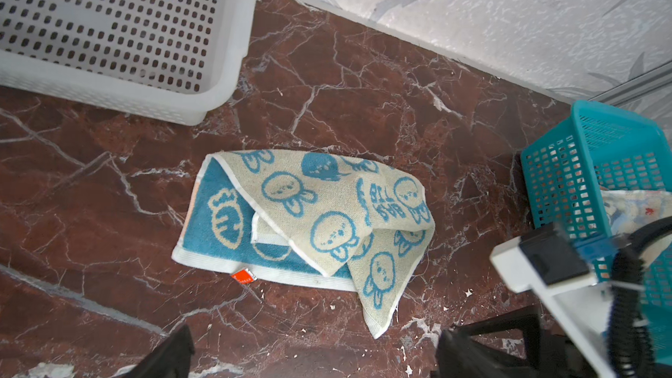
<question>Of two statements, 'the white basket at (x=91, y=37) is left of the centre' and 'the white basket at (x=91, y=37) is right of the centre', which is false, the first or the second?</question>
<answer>The second.</answer>
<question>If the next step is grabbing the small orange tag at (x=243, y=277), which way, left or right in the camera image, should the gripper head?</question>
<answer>Left.</answer>
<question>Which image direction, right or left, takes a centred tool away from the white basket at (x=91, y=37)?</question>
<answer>Right.</answer>
